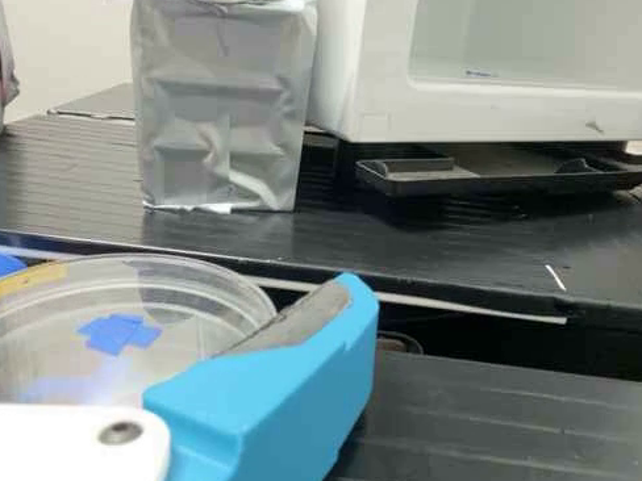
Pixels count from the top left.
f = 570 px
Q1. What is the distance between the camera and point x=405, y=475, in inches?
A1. The camera is 5.7 inches from point x=405, y=475.

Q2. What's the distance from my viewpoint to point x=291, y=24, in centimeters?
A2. About 29.4 centimeters from the camera.

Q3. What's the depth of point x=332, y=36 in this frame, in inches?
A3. Around 13.3 inches.

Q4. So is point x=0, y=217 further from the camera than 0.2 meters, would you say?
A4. yep

